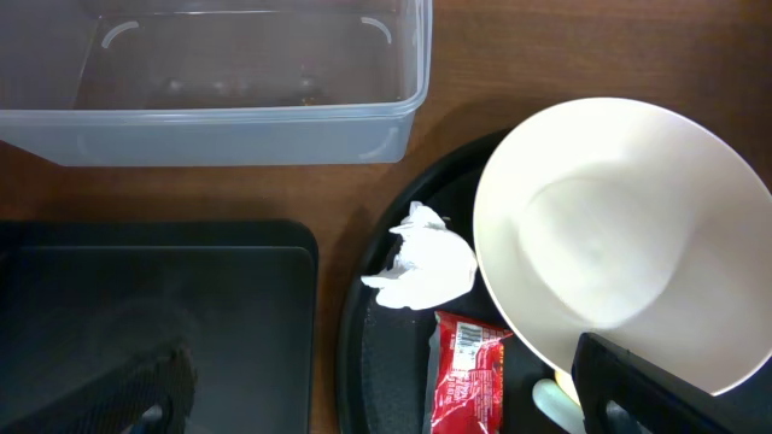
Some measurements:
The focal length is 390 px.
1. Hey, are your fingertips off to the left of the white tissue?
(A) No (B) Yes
B
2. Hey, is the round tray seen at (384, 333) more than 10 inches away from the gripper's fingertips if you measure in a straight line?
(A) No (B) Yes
A
